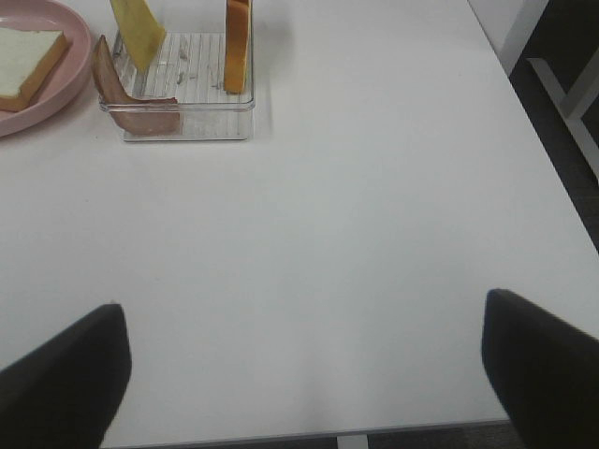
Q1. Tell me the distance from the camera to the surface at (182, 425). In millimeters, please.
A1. 304

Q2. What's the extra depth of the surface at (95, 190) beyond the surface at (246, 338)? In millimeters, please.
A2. 69

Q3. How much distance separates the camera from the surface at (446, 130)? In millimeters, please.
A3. 472

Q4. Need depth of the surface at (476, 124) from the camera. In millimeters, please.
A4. 478

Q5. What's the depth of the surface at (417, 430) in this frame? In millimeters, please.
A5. 313

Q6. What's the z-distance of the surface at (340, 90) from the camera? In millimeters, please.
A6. 499

